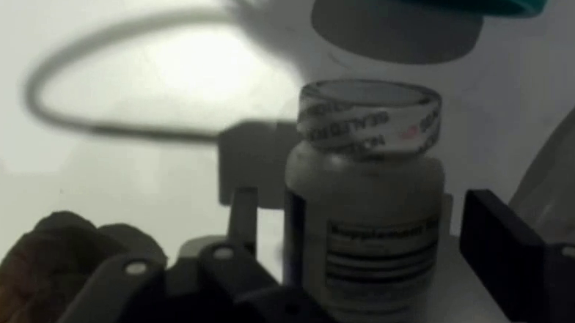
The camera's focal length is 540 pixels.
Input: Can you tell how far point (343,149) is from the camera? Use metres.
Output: Around 0.138 metres.
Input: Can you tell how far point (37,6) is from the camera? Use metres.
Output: Around 0.170 metres.
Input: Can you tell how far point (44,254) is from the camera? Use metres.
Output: Around 0.174 metres.
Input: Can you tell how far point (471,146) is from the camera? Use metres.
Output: Around 0.180 metres.
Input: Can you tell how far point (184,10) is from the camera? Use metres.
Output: Around 0.169 metres.
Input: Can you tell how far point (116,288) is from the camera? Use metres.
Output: Around 0.107 metres.
